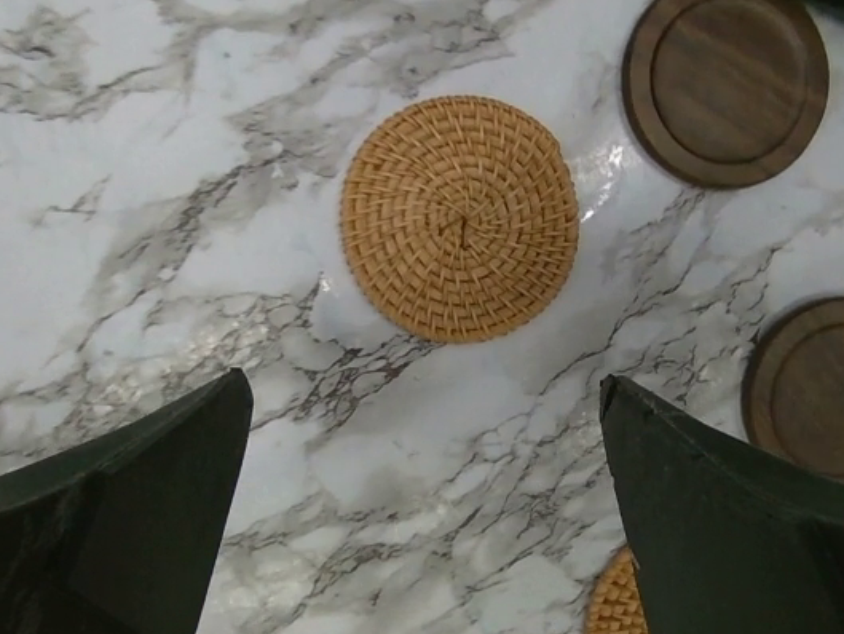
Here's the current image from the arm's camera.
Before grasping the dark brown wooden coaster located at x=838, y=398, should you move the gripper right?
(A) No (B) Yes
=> (B)
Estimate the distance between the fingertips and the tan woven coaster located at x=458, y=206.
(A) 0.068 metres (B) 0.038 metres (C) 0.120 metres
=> (C)
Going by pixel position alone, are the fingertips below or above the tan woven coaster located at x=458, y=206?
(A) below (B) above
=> (A)
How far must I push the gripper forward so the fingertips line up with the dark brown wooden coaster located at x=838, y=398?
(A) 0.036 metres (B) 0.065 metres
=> (B)
